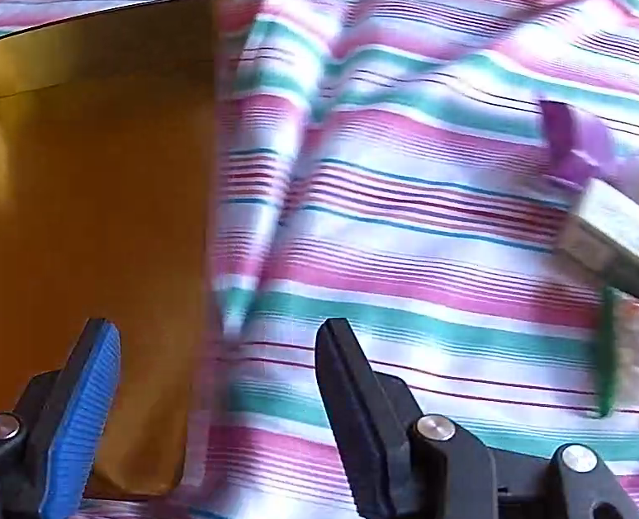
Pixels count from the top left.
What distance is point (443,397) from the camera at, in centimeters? 20.5 centimeters
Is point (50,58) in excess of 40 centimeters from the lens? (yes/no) no
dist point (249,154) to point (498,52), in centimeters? 17.9 centimeters
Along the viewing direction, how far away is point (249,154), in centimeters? 26.7 centimeters
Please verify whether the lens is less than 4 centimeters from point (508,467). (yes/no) no
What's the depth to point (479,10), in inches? 13.4 inches
